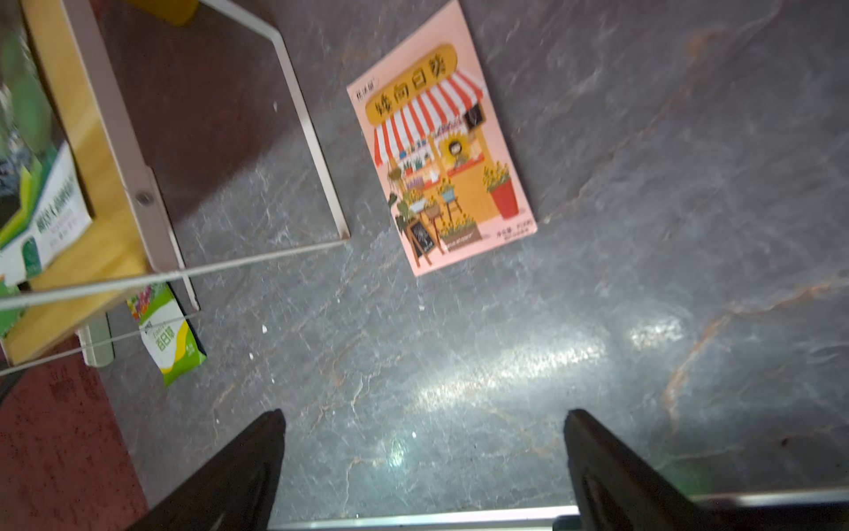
Shift the hand to face the pink packet: how much over and up or down? Measure in mm.
Answer: 16mm to the right, 59mm up
How far ahead, along the approach direction, is the pink packet from the gripper fingers? Measure in mm.
Answer: 197mm
